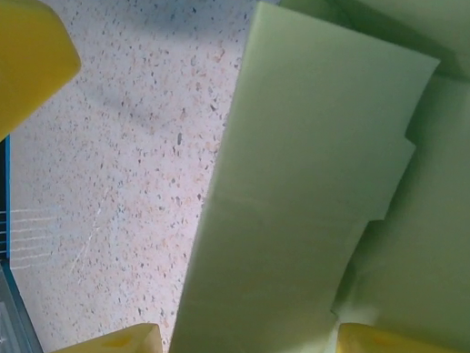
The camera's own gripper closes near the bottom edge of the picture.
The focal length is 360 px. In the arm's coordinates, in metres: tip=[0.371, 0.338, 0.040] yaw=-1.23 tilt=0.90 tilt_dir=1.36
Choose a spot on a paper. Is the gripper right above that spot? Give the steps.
Paper: at (315, 152)
Going straight down, the gripper lands at: (248, 340)
Offset right in the image ≈ 0.024 m
Offset up in the image ≈ 0.047 m
Image right, in the arm's axes = (cos(yaw), sin(yaw)) = (cos(-1.23), sin(-1.23)) = (0.334, -0.942)
Image up, in the arm's axes = (-sin(yaw), cos(yaw)) = (0.942, 0.334)
Move = offset right × image right + offset up × image up = 0.024 × (0.334, -0.942) + 0.047 × (0.942, 0.334) = (0.052, -0.007) m
New position = tip + move = (0.371, 0.338) + (0.052, -0.007) = (0.423, 0.331) m
Distance to move = √(0.052² + (-0.007)²) = 0.052 m
Lined up (within 0.02 m)? 0.052 ≥ 0.02, so no
